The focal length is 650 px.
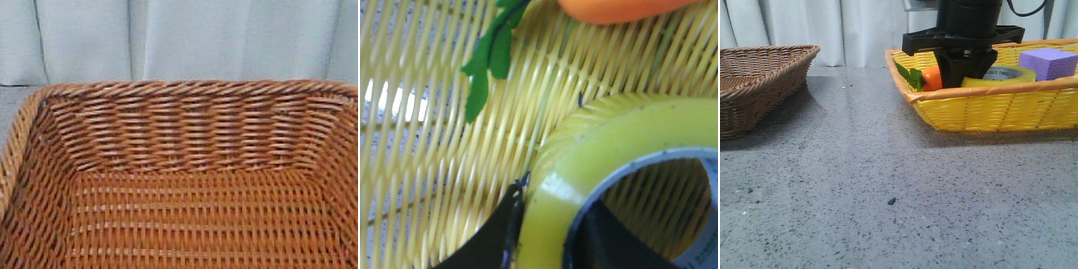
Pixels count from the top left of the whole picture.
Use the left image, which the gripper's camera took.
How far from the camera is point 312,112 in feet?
1.531

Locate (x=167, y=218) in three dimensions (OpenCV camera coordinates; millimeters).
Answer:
(-8, 53, 412)

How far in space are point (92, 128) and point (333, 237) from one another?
17.8 cm

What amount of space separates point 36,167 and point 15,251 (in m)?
0.081

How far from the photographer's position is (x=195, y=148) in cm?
46.7

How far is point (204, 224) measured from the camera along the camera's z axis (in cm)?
40.8

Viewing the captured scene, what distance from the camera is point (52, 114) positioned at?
44.8cm

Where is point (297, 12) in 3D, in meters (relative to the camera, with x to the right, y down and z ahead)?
(0.102, -0.105, 0.589)

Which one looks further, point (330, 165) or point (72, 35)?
point (72, 35)

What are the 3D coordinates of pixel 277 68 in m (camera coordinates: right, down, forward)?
(0.090, -0.060, 0.616)

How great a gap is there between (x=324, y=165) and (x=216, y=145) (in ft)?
0.245

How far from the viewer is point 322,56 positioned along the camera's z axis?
615 mm

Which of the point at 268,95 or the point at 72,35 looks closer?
the point at 268,95

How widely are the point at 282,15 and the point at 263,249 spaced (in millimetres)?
266

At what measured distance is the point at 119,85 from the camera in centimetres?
46.1

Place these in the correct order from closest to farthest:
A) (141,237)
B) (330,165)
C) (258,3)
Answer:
(141,237)
(330,165)
(258,3)

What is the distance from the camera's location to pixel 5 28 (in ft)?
1.911

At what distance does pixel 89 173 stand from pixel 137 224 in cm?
7.1

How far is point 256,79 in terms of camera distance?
2.039 ft

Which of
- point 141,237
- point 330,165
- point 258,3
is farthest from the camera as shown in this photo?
point 258,3

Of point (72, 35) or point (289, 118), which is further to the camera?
point (72, 35)

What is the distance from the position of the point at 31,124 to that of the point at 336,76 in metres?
0.331

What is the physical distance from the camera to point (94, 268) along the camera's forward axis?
1.204 ft
